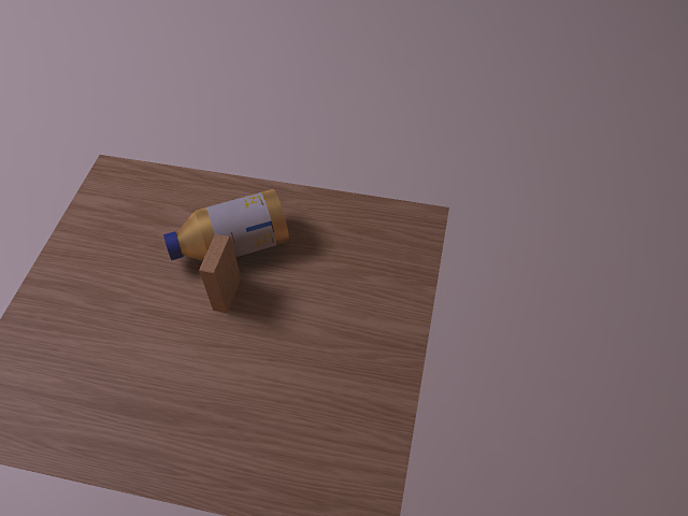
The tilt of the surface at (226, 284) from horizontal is 90 degrees.
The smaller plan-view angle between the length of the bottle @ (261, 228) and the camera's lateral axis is 20 degrees.
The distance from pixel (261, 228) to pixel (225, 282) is 7.3 cm.
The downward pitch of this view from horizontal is 54 degrees.
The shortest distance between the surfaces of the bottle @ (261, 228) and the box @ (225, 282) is 0.6 cm.
